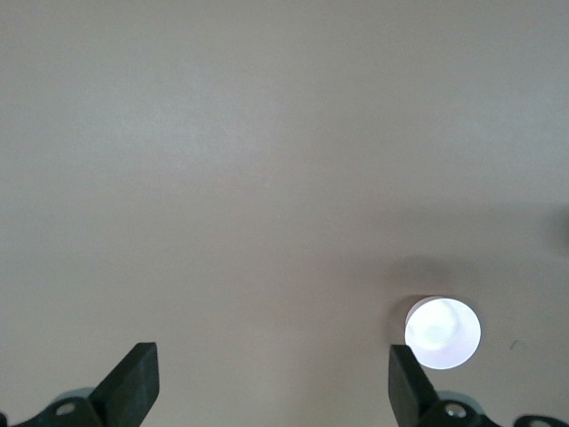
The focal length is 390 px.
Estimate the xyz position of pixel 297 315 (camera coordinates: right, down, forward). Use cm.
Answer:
(2.2, 17.2, 66.1)

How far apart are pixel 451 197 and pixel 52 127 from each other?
2.150ft

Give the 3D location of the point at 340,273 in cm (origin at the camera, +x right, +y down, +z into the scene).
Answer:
(9.4, 10.0, 64.8)

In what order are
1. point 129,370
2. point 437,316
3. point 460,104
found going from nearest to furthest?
point 129,370
point 460,104
point 437,316

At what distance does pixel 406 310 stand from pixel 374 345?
3.25 inches

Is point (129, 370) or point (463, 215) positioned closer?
point (129, 370)

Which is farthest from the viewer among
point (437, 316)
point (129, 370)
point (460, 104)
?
point (437, 316)

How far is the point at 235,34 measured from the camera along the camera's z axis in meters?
0.61

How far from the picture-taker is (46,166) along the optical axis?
0.66 m

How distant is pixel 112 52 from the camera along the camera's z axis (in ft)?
2.05

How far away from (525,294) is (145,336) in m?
0.65

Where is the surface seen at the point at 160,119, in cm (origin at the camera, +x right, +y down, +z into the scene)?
(-19.8, -14.9, 63.5)

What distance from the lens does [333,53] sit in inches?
23.79

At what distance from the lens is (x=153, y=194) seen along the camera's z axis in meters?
0.65

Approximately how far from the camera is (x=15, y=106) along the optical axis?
2.123 feet

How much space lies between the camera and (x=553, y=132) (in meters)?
0.60

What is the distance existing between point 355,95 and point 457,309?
382 mm

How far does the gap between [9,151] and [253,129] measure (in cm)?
40.6

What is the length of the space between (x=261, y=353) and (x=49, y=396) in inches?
15.61

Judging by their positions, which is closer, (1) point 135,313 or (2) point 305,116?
(2) point 305,116

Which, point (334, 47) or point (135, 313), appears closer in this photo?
point (334, 47)

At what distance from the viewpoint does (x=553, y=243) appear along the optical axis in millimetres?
619

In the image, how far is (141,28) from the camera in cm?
61.8
